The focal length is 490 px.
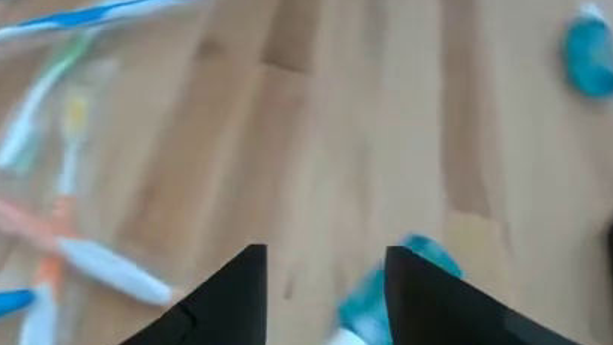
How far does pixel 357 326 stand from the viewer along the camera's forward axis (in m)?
0.224

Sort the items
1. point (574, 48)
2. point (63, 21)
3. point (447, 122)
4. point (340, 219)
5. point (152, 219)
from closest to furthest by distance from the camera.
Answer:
point (152, 219), point (340, 219), point (63, 21), point (447, 122), point (574, 48)

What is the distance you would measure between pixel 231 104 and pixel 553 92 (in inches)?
9.78

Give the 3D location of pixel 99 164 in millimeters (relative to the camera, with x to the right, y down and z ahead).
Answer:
(-117, -5, 267)

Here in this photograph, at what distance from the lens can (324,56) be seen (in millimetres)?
356

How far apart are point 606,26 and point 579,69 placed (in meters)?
0.060

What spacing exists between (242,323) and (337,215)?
21.0cm

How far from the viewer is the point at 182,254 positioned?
9.69 inches

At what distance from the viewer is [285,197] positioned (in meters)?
0.279

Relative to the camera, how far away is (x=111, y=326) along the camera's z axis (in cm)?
21.9

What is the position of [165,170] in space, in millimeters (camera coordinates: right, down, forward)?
(-81, -1, 274)

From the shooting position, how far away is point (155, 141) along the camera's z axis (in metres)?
0.283

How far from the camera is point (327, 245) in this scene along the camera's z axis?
0.875 ft

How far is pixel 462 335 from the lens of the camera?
69 mm

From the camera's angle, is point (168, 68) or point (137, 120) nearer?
point (137, 120)

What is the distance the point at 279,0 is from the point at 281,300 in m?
0.244

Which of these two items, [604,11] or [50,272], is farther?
[604,11]

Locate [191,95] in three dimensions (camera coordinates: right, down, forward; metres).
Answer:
(-0.075, -0.049, 0.309)

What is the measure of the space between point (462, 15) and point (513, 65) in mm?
63

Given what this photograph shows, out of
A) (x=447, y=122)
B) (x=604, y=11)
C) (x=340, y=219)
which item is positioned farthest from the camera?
(x=604, y=11)

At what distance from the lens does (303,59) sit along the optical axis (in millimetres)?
350

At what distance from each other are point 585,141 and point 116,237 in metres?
0.323
